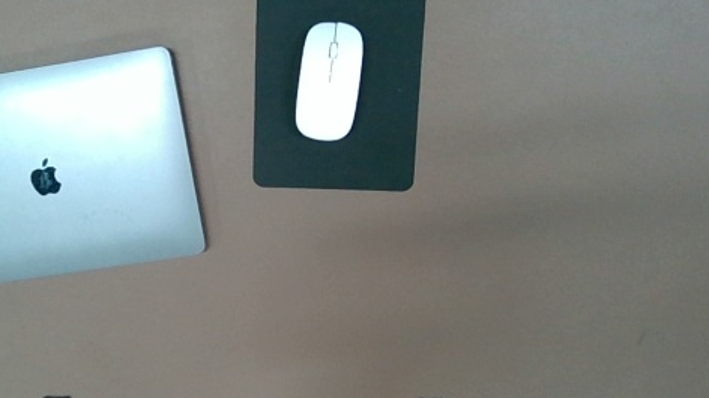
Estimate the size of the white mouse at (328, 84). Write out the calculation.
Physical span ≈ 11.2 cm
Endpoints: (322, 140), (336, 23)
Span in the image = √((336 - 322)² + (140 - 23)²) = 118 px
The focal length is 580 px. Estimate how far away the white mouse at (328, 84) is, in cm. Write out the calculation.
Distance from the camera = focal length × physical span / span in the image = 580 × 11.2 / 118 = 55.1 cm
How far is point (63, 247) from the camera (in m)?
0.61
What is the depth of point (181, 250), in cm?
61.3
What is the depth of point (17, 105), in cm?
58.6
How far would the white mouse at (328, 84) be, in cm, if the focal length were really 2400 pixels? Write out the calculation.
Distance from the camera = focal length × physical span / span in the image = 2400 × 11.2 / 118 = 227.8 cm
